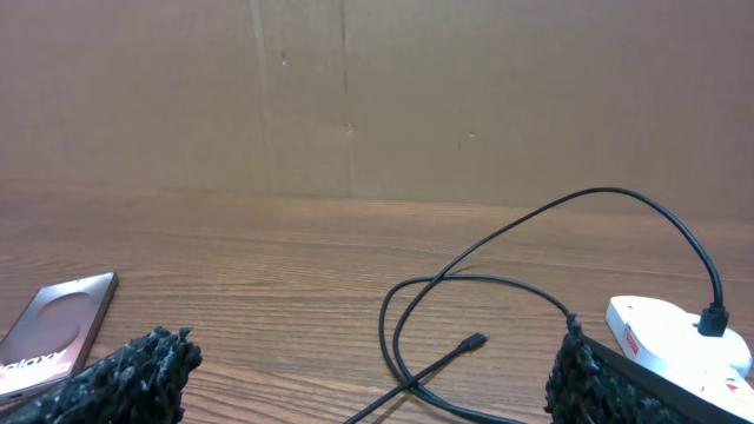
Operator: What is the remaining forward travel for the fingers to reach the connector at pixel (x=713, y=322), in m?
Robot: 0.137
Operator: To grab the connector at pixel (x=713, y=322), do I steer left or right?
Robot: right
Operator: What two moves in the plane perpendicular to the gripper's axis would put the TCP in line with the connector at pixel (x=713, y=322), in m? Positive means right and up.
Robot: (0.235, -0.109)
